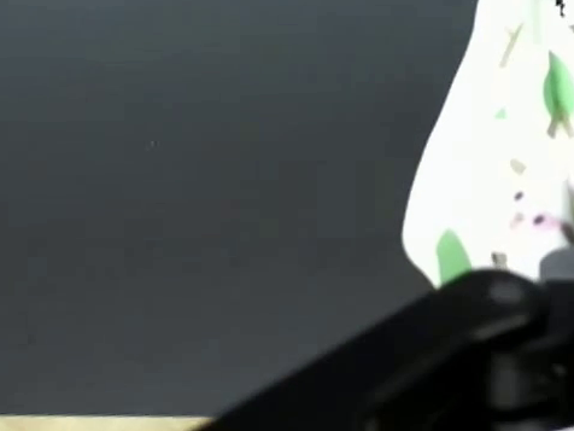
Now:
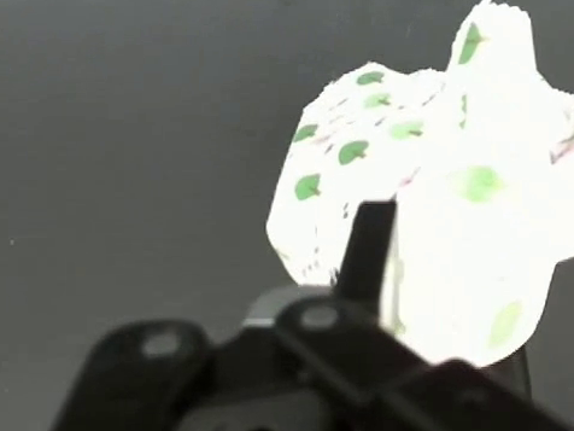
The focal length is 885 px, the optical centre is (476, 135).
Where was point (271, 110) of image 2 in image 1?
[381, 4]
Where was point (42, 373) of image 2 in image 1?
[182, 266]
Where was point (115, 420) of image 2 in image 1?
on the gripper
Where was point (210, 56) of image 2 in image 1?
out of view
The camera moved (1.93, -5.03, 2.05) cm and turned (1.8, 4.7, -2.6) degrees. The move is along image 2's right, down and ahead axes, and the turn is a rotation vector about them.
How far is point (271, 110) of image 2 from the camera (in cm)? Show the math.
Match in image 1: (381, 4)
Lens distortion: small
With the camera's turn undone = (381, 4) rotated by (-1.8, -4.7, 2.6) degrees = (313, 25)
Shift in y = 25 − 110 = -85 px
Pixels from centre = 25 − 135 = -110 px
Depth = (focal length × move down − pixels from centre × move ahead) ÷ shift = (885 × (-5.03) − (-110) × 2.05) ÷ (-85) = (-4451.55 − (-225.5)) ÷ (-85) = -4226.05 ÷ (-85) = 49.7 cm
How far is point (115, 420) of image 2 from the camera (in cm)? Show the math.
Match in image 1: it moves with the camera, so can't triangulate
Depth ≈ 9.4 cm
